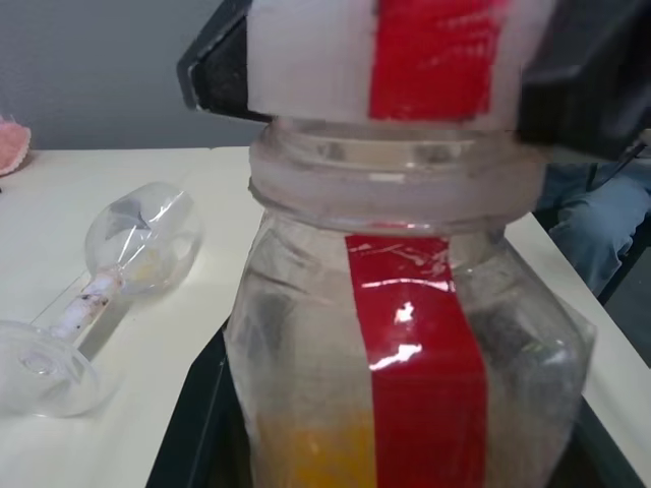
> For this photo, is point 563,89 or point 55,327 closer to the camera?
Point 563,89
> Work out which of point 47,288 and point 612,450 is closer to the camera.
Point 612,450
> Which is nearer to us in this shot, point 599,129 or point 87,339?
Point 599,129
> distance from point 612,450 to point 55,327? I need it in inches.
9.6 inches
